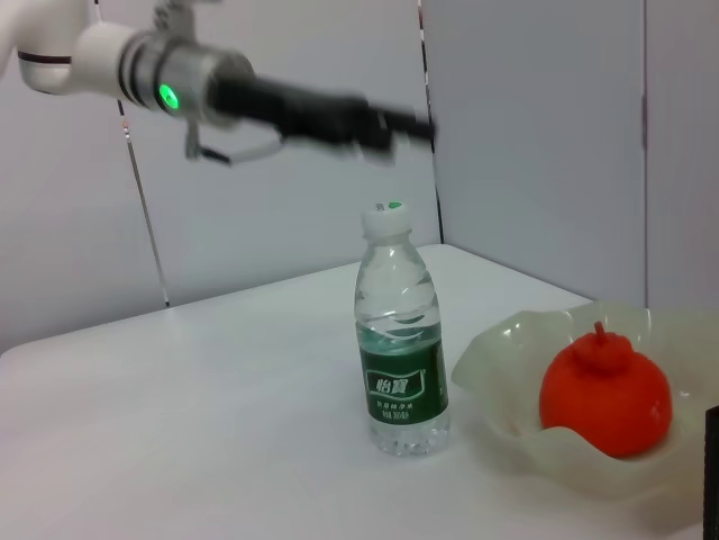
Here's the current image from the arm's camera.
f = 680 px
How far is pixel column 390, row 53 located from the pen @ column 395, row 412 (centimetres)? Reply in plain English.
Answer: This photo doesn't show any pen.
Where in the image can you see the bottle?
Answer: column 401, row 339
